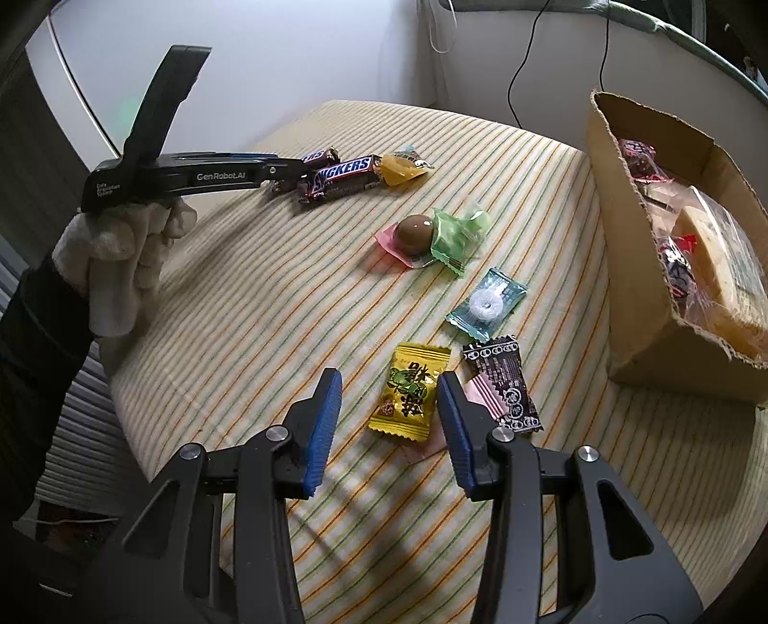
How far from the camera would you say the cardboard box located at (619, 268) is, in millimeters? 124 mm
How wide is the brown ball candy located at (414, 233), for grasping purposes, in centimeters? 2.4 cm
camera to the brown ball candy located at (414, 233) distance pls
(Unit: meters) 0.170 m
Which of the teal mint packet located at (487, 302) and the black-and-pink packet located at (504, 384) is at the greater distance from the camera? the teal mint packet
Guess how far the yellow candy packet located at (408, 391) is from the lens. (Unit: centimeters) 12.3 cm
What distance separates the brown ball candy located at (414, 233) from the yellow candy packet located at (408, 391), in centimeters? 9.2 cm
